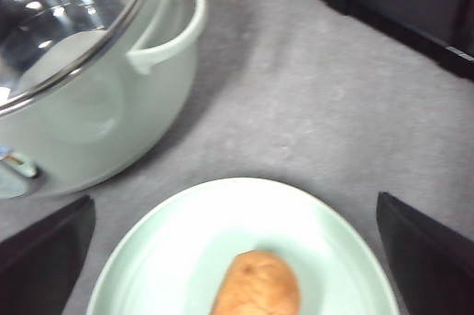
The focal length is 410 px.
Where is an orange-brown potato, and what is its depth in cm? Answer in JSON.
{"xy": [258, 298], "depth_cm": 24.2}
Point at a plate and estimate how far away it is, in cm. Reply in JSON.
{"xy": [159, 278], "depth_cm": 30.3}
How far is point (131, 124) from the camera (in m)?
0.300
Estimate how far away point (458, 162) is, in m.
0.322
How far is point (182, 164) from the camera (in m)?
0.354
